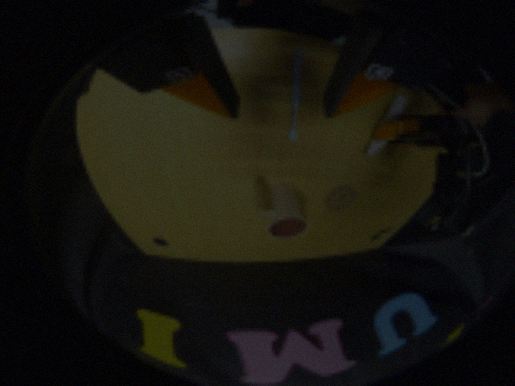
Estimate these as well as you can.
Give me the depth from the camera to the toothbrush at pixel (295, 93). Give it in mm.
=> about 210 millimeters
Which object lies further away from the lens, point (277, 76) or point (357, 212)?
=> point (357, 212)
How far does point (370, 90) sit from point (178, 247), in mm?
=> about 629 millimeters
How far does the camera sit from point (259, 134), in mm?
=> about 264 millimeters
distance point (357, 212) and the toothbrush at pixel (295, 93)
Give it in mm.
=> about 413 millimeters
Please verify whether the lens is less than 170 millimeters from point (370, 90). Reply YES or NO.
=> YES
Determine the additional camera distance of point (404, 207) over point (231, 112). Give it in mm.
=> about 333 millimeters
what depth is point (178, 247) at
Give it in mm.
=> about 516 millimeters
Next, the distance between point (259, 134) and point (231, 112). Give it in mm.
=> about 136 millimeters
